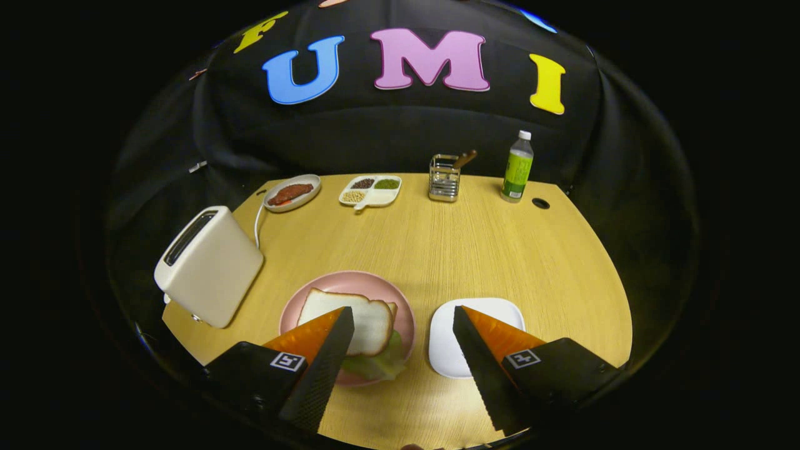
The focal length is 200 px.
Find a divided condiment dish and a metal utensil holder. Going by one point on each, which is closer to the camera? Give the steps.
Divided condiment dish: pixel (370, 189), depth ~ 54.0 cm
Metal utensil holder: pixel (444, 179), depth ~ 47.5 cm
Depths: 47.5 < 54.0
Closer: metal utensil holder
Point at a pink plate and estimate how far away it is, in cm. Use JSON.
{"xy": [409, 319], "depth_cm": 25.5}
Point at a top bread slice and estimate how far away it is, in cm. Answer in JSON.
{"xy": [368, 322], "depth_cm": 24.7}
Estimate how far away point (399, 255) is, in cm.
37.9
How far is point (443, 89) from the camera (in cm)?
45.8
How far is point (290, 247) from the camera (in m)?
0.407
